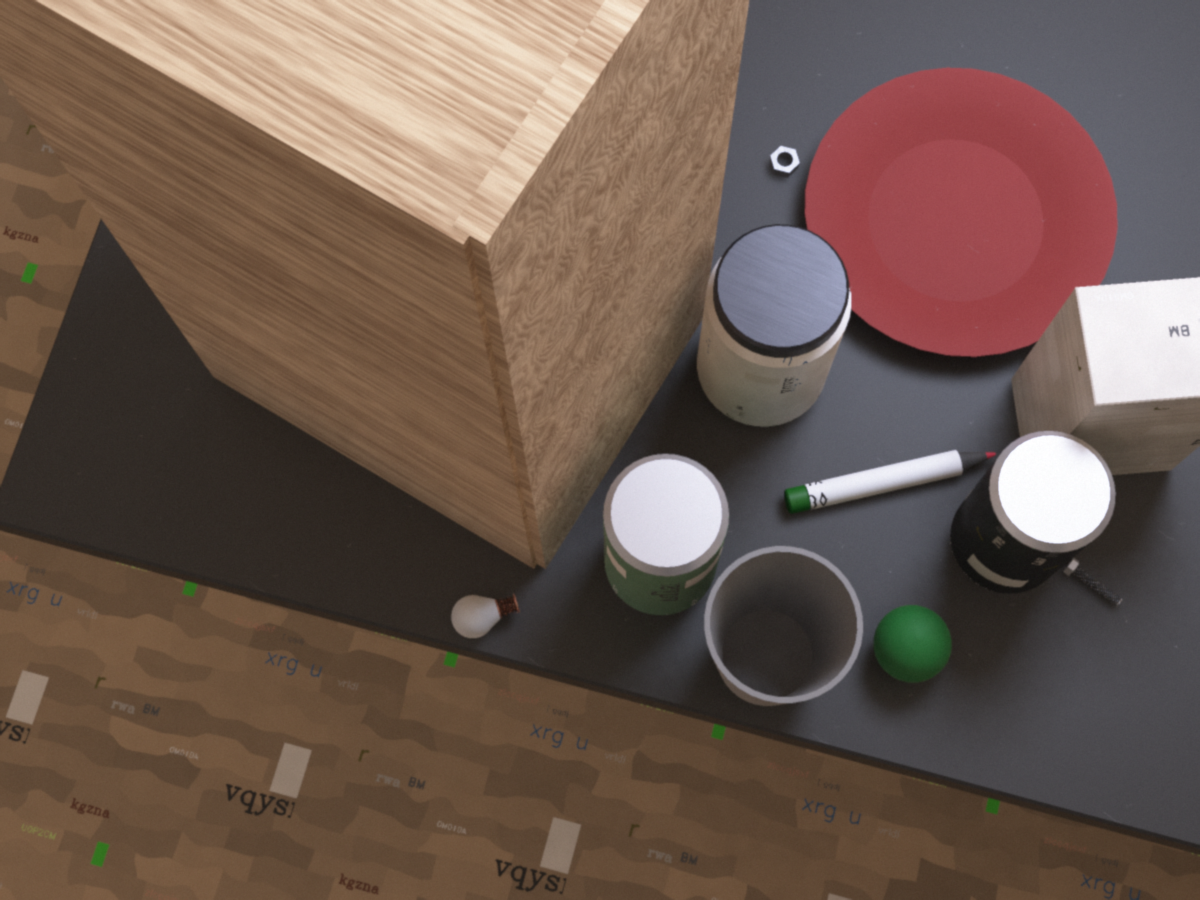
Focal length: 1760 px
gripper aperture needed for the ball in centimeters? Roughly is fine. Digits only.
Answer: 4
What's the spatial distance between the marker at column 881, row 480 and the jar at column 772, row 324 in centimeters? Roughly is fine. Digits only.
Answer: 15
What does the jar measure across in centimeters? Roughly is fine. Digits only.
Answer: 8
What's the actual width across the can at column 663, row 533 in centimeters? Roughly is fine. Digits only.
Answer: 6
